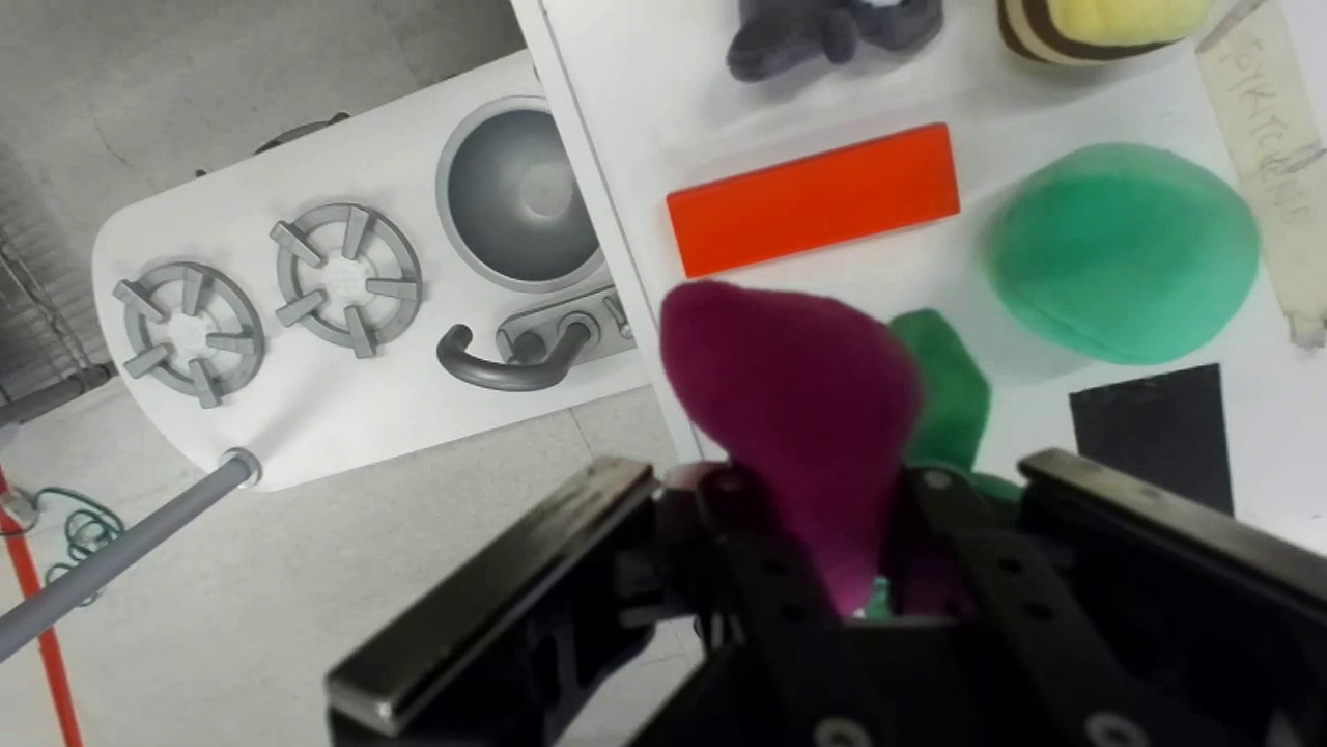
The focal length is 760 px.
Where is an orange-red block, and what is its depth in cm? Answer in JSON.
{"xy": [814, 200], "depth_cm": 24.8}
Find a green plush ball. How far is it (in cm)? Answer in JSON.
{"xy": [1125, 254], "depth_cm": 20.3}
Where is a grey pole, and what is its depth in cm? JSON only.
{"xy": [136, 551], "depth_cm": 61.8}
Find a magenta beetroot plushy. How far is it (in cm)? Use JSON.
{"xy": [788, 375], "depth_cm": 15.1}
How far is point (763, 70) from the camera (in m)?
0.222
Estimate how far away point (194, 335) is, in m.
0.708
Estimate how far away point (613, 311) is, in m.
0.644
